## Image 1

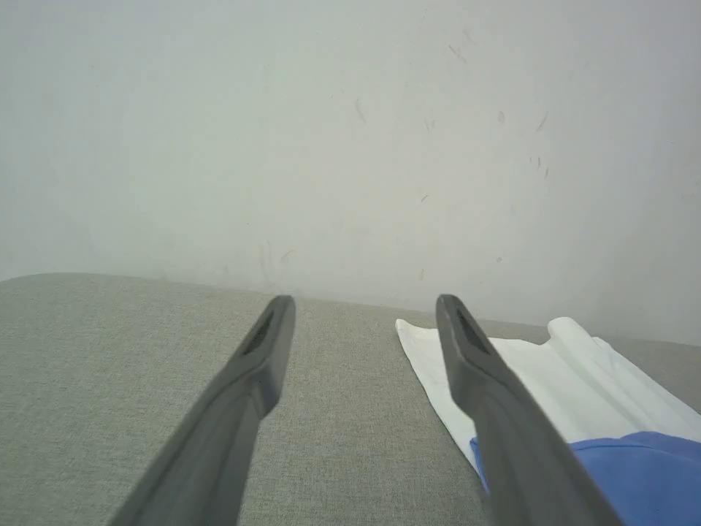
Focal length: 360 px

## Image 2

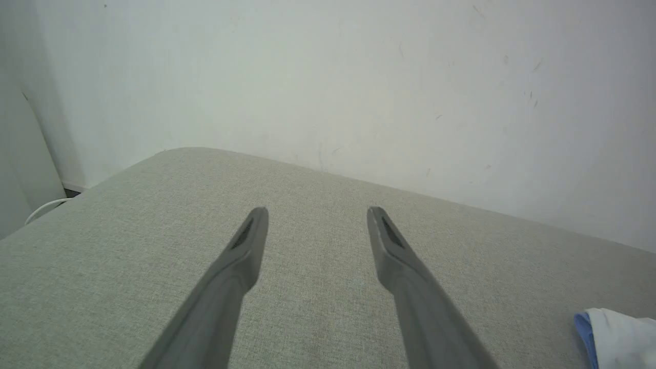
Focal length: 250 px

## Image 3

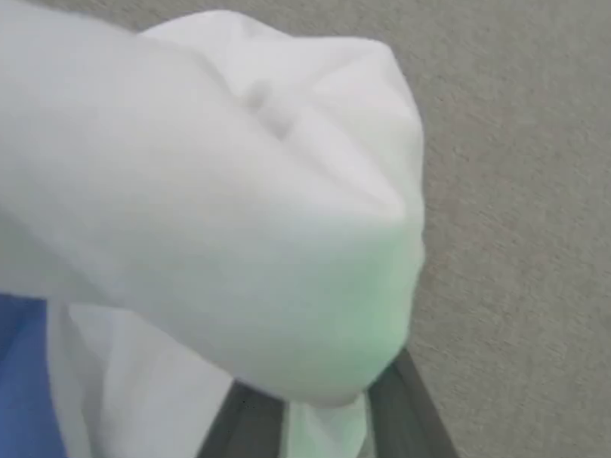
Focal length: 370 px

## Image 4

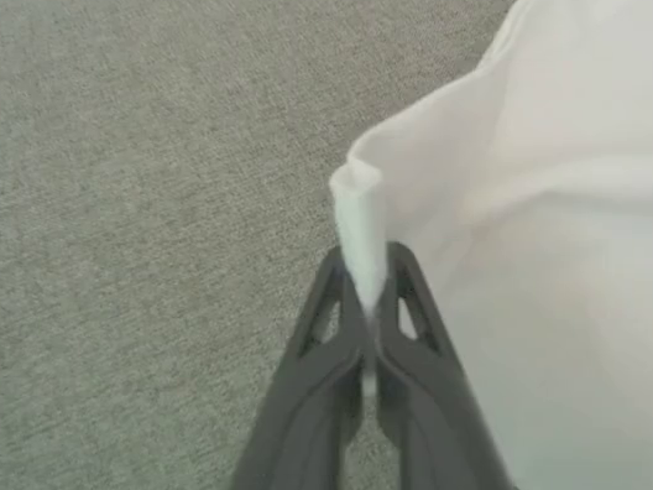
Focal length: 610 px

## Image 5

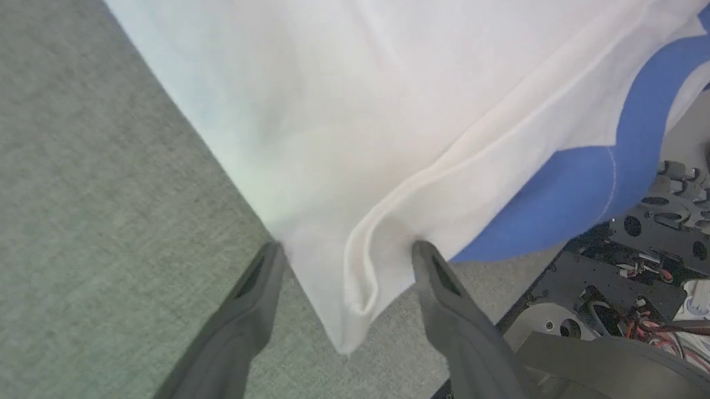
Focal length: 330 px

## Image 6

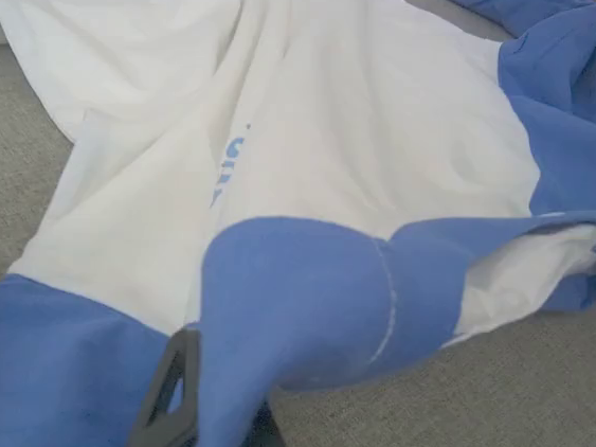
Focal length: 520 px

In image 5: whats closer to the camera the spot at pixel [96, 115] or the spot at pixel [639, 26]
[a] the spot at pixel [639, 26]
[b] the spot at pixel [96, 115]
[b]
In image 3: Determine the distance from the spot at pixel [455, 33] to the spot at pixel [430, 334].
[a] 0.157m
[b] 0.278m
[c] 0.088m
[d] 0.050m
[a]
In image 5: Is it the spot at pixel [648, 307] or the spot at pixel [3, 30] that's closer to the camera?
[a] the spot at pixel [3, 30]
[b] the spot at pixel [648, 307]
[a]
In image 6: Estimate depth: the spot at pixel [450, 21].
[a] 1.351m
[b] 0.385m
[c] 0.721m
[b]
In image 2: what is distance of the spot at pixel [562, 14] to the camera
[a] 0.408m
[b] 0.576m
[a]
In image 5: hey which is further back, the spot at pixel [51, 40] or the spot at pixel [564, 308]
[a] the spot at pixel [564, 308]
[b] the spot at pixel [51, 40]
[a]
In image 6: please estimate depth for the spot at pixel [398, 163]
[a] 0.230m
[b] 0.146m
[a]
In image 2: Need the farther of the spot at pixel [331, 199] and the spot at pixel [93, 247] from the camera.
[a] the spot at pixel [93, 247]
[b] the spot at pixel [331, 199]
[b]
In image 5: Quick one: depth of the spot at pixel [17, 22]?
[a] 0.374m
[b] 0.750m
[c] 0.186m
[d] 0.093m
[d]
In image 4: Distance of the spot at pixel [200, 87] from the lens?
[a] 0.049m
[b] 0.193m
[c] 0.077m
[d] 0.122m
[b]
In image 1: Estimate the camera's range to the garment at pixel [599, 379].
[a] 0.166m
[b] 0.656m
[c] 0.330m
[c]
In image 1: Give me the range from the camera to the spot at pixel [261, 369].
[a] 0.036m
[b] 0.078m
[b]
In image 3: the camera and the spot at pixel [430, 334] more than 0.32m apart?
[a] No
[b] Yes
[a]
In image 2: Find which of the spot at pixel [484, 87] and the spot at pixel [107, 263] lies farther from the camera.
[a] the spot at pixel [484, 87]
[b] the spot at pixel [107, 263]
[a]
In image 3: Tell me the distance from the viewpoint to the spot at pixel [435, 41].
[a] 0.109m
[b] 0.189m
[b]
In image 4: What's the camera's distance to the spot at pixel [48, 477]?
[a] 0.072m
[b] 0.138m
[b]
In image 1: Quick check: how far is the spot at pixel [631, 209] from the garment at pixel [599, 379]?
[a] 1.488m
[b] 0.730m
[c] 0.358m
[c]
